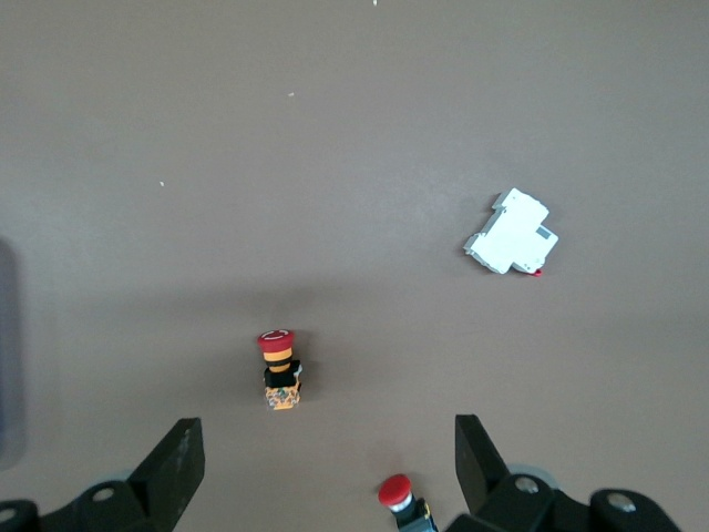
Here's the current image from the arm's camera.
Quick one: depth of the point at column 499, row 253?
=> About 42.0 cm.
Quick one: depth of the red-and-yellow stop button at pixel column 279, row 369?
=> About 43.9 cm.
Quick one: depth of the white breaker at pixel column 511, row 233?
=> About 41.9 cm.
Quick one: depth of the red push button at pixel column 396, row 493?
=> About 44.6 cm.
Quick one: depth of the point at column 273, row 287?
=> About 46.1 cm.
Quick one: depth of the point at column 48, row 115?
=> About 45.3 cm.
